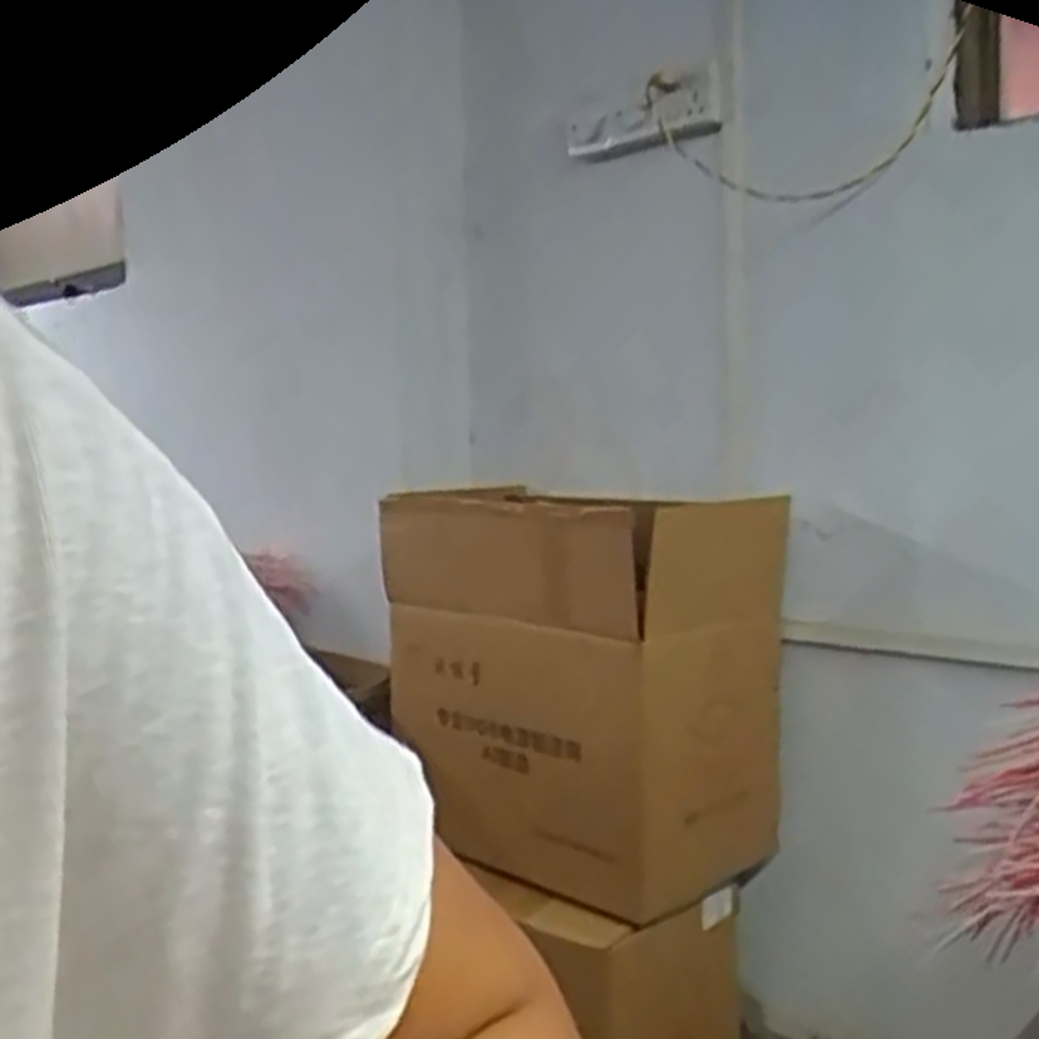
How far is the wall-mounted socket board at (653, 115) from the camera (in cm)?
163.0
